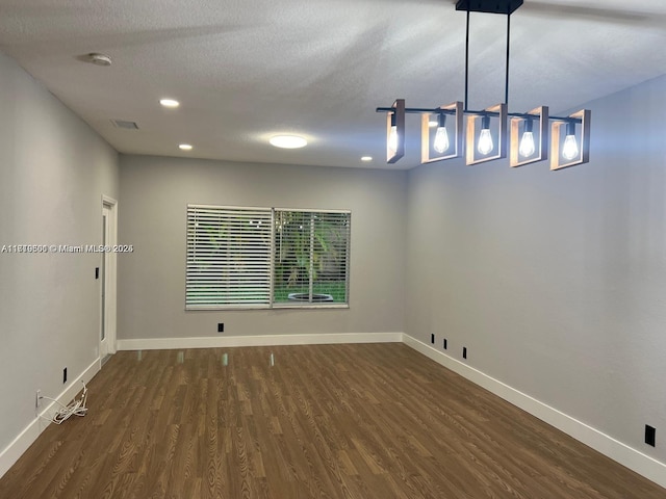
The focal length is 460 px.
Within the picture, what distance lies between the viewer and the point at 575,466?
9.99ft

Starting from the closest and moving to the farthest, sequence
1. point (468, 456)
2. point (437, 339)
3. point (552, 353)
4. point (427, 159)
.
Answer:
point (427, 159), point (468, 456), point (552, 353), point (437, 339)

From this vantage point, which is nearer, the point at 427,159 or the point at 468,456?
the point at 427,159

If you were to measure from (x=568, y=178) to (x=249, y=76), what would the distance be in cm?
255

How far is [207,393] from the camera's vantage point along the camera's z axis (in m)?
4.36

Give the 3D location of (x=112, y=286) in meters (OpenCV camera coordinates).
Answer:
(-2.77, 0.46, 5.80)

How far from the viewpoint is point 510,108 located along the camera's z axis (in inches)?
147

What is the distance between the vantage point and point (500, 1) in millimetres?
2102

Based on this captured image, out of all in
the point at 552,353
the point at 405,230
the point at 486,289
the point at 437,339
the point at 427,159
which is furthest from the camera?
the point at 405,230

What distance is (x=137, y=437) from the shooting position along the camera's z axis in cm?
336

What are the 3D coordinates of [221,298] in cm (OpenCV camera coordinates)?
(-154, 68, 636)

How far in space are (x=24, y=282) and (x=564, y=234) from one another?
3959mm

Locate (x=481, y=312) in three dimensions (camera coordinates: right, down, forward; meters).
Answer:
(1.54, 0.66, 4.80)

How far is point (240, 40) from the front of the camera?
255 centimetres

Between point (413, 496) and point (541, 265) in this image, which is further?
point (541, 265)

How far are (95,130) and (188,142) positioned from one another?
943 mm

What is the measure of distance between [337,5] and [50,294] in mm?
3007

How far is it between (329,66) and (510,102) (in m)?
1.52

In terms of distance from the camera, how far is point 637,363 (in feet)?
9.99

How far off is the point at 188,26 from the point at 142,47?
17.5 inches

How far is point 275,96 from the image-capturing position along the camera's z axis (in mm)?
3494

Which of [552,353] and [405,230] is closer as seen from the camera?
[552,353]

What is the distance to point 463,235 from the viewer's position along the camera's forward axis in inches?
206
